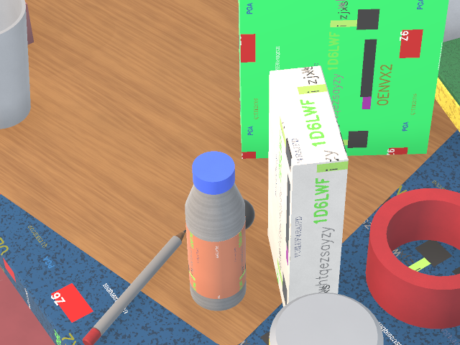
Query: How far is the spot at (385,13) from where the picture was taken?
A: 25.5 inches
B: 36.5 inches
Result: B: 36.5 inches
Query: Find the depth of the pen near (133,290).
A: 17.2 inches
B: 36.7 inches
Result: B: 36.7 inches
Query: What distance is the spot at (243,106) from the camera at?
A: 55.7 inches
B: 39.2 inches
Result: B: 39.2 inches
Query: Measure the bottle near (215,233) to the box near (305,183), straight line.
A: 3.7 inches
B: 2.0 inches
Result: A: 3.7 inches
Query: Camera distance of the bottle near (215,233)?
A: 16.1 inches
B: 7.6 inches
C: 71.7 inches
D: 33.9 inches
Result: D: 33.9 inches
Query: Estimate depth: the box near (305,183).
A: 61.9 inches
B: 16.0 inches
C: 31.5 inches
Result: C: 31.5 inches
Query: Tell me how far into the scene the spot at (422,82) sits, measured from the camera.
A: 19.9 inches
B: 38.6 inches
Result: B: 38.6 inches
Query: With the spot at (135,177) as zero, what's the depth of the spot at (83,6)?
A: 11.7 inches
B: 6.3 inches
Result: B: 6.3 inches
